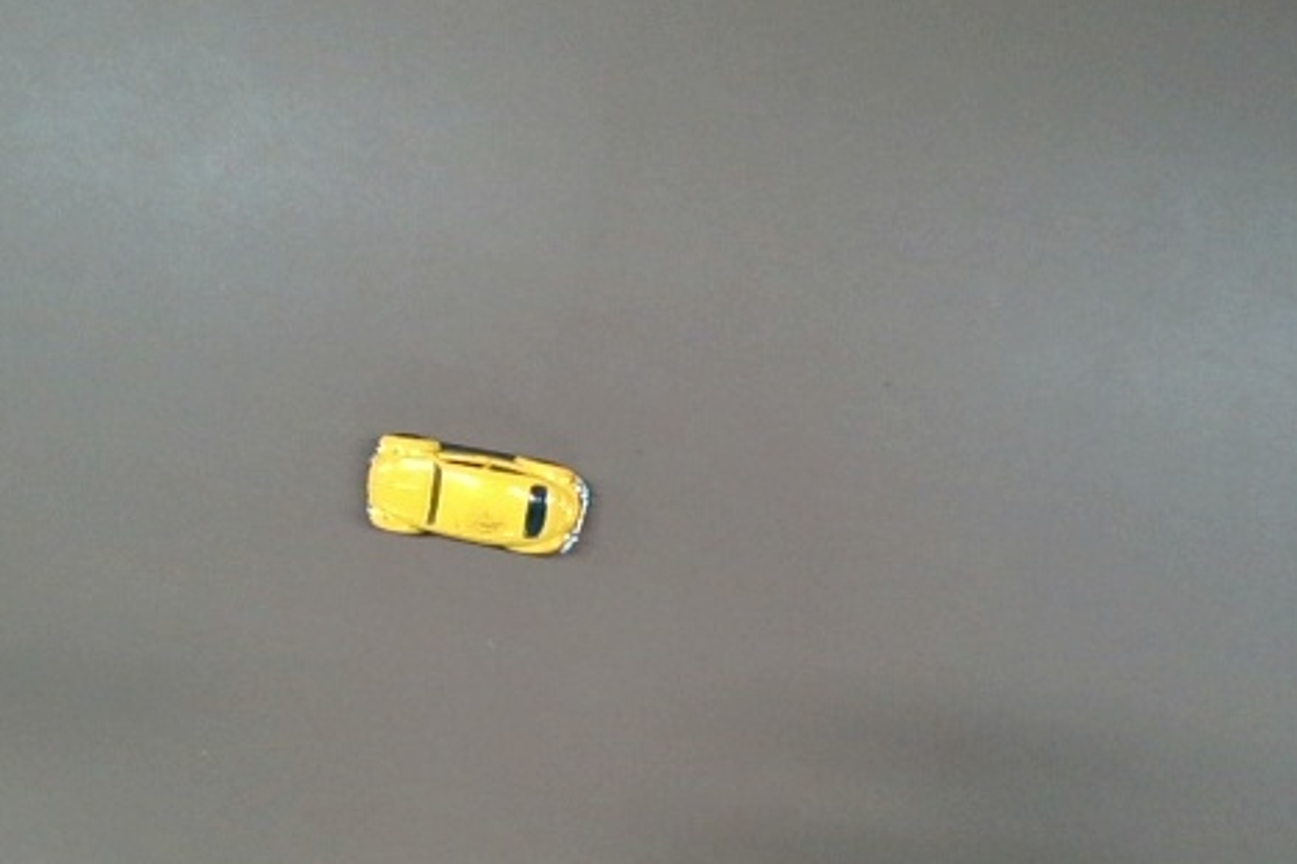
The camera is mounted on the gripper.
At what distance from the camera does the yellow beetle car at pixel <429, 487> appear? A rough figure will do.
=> 52 cm
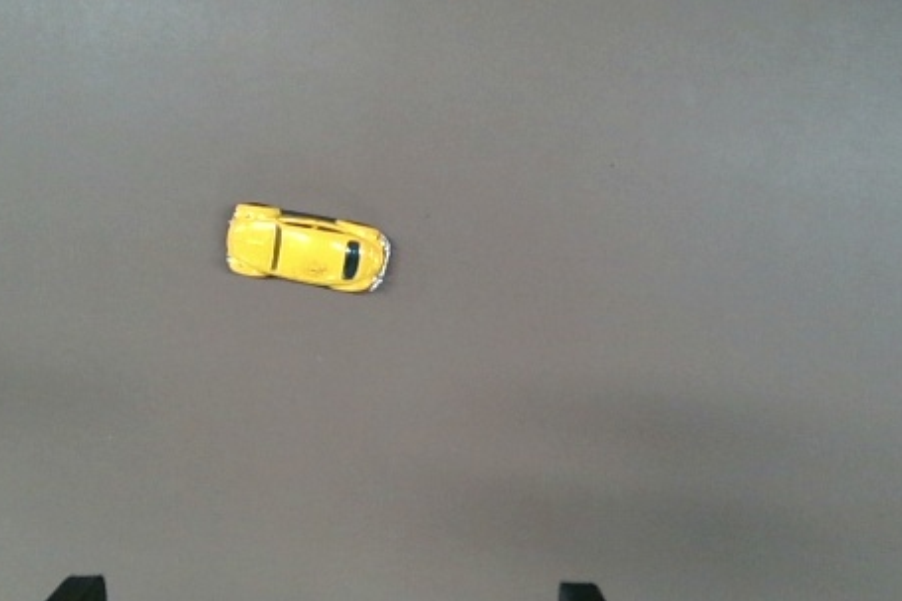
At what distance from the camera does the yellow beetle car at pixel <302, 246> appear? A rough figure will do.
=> 50 cm
